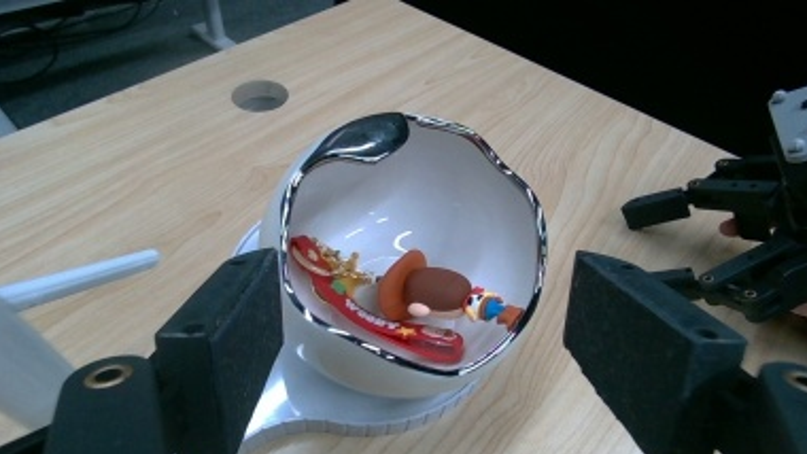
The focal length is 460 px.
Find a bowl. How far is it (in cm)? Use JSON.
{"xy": [404, 228], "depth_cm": 27.1}
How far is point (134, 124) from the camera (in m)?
0.38
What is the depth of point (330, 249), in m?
0.26
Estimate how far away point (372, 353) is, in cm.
16.9
